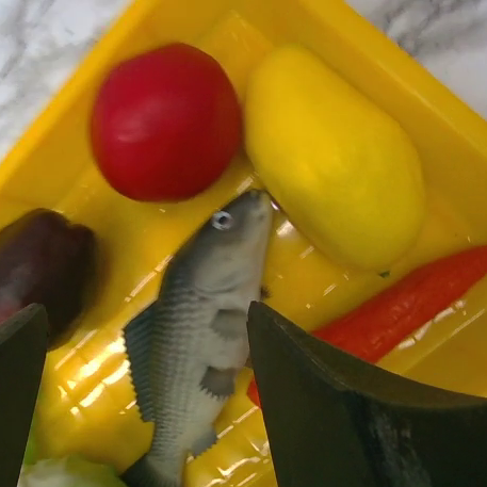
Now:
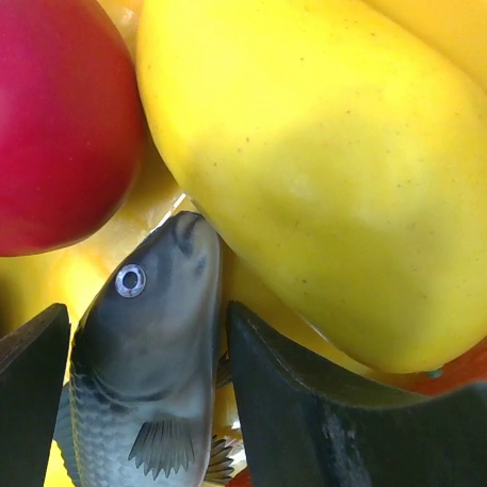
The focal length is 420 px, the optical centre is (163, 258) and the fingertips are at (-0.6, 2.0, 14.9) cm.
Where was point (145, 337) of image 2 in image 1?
[228, 252]
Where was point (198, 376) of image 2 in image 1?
[254, 282]
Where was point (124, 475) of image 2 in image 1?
[200, 346]
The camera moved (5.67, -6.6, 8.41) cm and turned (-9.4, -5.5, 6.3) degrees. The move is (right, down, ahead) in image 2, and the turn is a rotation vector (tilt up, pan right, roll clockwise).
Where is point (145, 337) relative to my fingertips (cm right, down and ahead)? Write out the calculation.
Same point in image 1: (228, 252)
Lens distortion: small
Without the rotation = (228, 252) rotated by (9.4, 5.5, -6.3) degrees = (267, 172)
Parallax in y = 172 - 337 = -165 px
Pixels from centre = 172 - 258 = -86 px
Depth = (focal length * move down - pixels from centre * move ahead) / parallax = (420 * (-6.6) - (-86) * 8.41) / (-165) = (-2772 - (-723.26)) / (-165) = -2048.74 / (-165) = 12.4 cm
Right of the camera = (x - centre x) * depth / focal length = (145 - 163) * 12.4 / 420 = -0.5 cm
Down from the camera = (y - centre y) * depth / focal length = (337 - 258) * 12.4 / 420 = 2.3 cm
From the fingertips = (right, down, depth) - fingertips = (-0.5, 2.3, 12.4) - (-0.6, 2.0, 14.9) = (0.1, 0.3, -2.5) cm
Would closing now pinch that exact spot? maybe
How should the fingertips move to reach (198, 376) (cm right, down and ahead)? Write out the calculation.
Same point in image 1: (254, 282)
Lens distortion: small
Without the rotation = (254, 282) rotated by (9.4, 5.5, -6.3) degrees = (296, 200)
Parallax in y = 200 - 376 = -176 px
Pixels from centre = 200 - 258 = -58 px
Depth = (focal length * move down - pixels from centre * move ahead) / parallax = (420 * (-6.6) - (-58) * 8.41) / (-176) = (-2772 - (-487.78)) / (-176) = -2284.22 / (-176) = 13.0 cm
Right of the camera = (x - centre x) * depth / focal length = (198 - 163) * 13.0 / 420 = 1.1 cm
Down from the camera = (y - centre y) * depth / focal length = (376 - 258) * 13.0 / 420 = 3.7 cm
From the fingertips = (right, down, depth) - fingertips = (1.1, 3.7, 13.0) - (-0.6, 2.0, 14.9) = (1.7, 1.7, -1.9) cm
Would closing now pinch that exact spot? maybe
